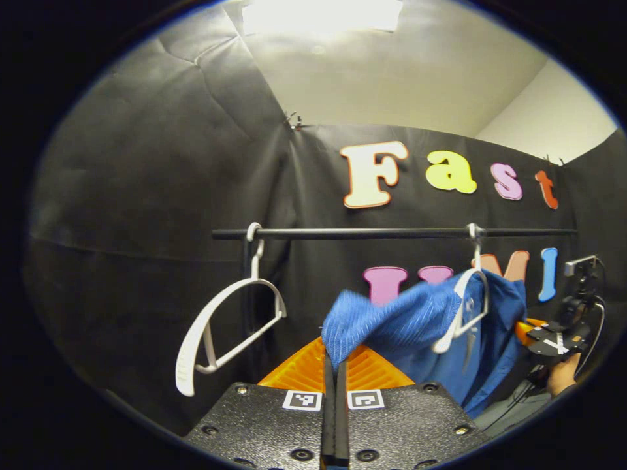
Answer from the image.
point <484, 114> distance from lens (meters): 1.310
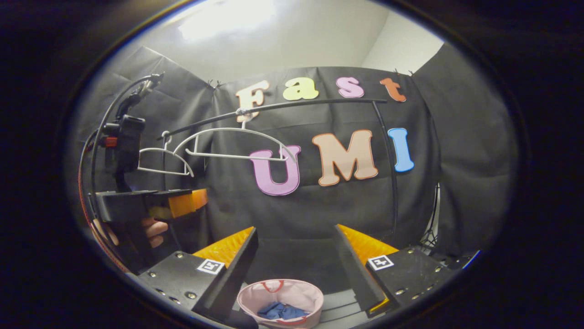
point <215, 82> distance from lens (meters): 1.004
